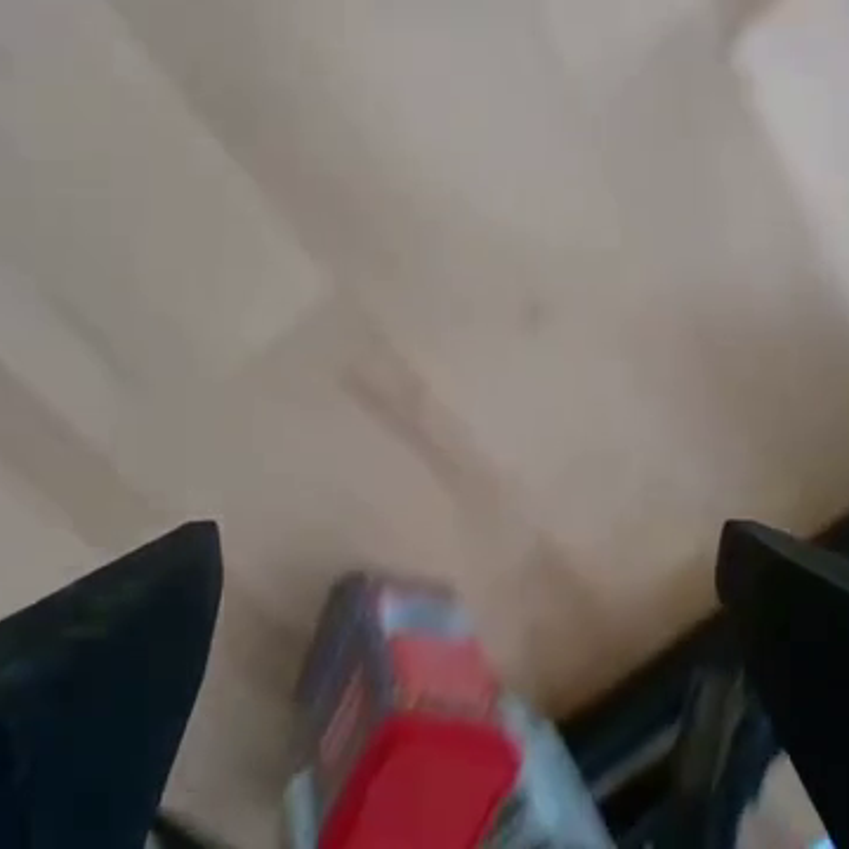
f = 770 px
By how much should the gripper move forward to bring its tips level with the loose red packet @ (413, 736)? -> I'd say 0.077 m.
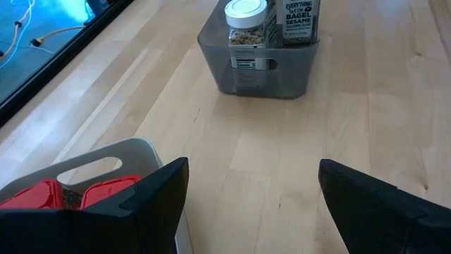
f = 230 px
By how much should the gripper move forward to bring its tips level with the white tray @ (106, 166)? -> I'd say 0.152 m.
